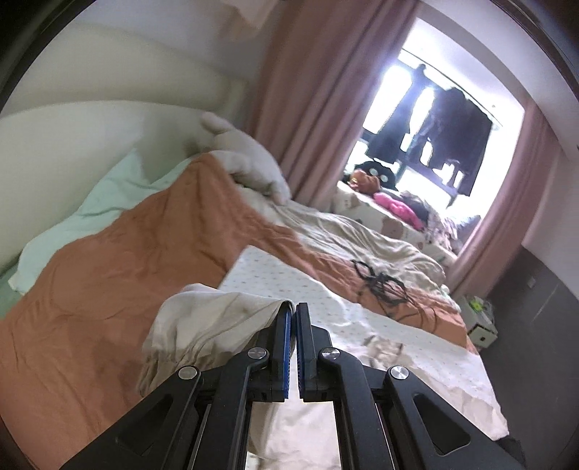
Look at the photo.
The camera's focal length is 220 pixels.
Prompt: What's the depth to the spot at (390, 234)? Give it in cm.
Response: 149.7 centimeters

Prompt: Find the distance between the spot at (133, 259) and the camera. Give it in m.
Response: 0.475 meters

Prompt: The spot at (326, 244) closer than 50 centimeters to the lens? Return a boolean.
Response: False

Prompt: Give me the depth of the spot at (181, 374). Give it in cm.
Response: 6.3 centimeters

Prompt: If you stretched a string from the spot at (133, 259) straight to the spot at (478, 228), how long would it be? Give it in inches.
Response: 81.7 inches

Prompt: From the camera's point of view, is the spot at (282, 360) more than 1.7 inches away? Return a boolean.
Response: True

